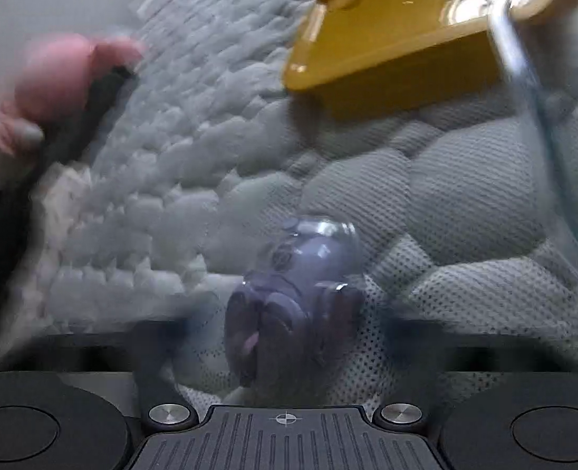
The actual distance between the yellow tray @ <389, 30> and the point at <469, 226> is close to 14.2 cm.
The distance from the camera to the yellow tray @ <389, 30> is 21.8 cm.
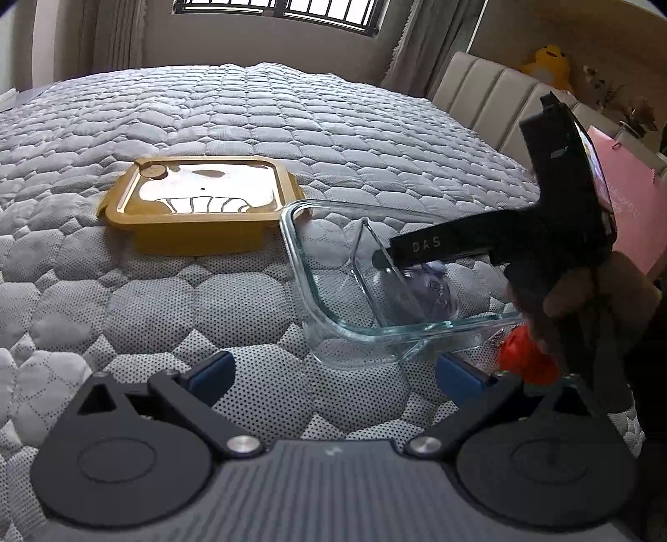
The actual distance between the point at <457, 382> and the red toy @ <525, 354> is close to 13.8 cm.
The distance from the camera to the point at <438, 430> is 6.5 cm.
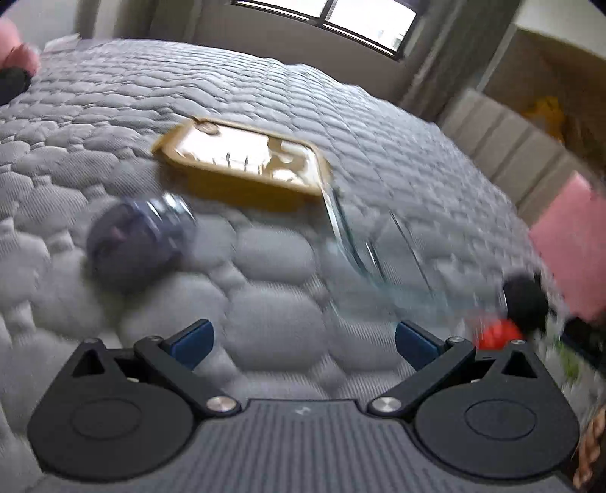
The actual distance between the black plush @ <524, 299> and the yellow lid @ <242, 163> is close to 34.4 cm.
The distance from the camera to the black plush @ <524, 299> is 24.7 cm.
